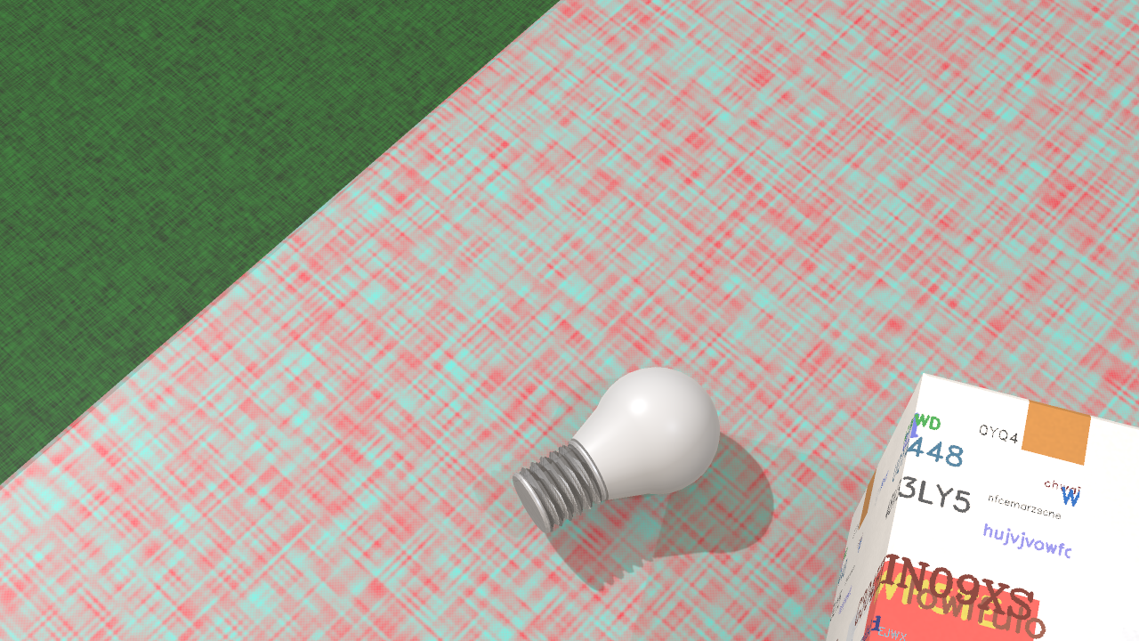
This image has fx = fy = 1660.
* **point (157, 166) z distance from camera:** 132 centimeters
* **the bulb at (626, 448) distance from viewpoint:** 32 centimeters
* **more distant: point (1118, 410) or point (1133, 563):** Point (1118, 410)
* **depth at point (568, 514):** 32 centimeters
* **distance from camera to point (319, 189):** 131 centimeters
